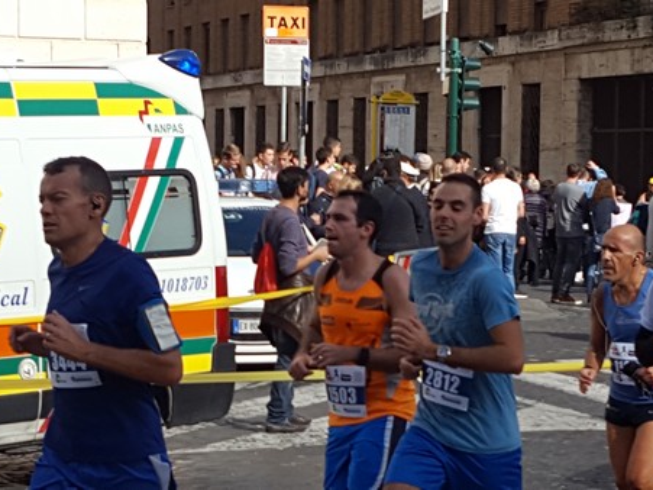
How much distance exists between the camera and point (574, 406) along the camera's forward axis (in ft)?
40.4

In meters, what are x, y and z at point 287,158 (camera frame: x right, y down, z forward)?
(-0.46, -1.02, 20.51)

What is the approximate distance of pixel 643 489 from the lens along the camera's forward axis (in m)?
7.27

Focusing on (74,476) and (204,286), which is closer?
(74,476)

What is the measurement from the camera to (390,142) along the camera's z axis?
24555 millimetres

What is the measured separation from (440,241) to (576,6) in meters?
32.9

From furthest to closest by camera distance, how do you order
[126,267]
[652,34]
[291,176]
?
[652,34] > [291,176] > [126,267]

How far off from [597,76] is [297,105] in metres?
16.4

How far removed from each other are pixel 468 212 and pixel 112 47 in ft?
62.7

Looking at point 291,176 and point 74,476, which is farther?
point 291,176

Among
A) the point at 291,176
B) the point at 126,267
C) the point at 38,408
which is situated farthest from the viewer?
the point at 291,176

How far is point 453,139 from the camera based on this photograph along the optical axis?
79.5 ft

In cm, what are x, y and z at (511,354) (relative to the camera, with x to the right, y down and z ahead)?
(65, 38, 609)

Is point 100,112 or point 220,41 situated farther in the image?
point 220,41

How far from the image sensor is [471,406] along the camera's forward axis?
6241 millimetres

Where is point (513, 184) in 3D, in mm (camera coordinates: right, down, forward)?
(2137, -687, 19793)

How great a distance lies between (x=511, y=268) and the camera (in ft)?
66.4

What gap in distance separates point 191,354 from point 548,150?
30.4 meters

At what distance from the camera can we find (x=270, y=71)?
2263cm

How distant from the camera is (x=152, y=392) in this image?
5568mm

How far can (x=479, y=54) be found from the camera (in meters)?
43.0

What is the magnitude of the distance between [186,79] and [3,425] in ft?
7.81

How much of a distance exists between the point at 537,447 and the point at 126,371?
19.1 ft
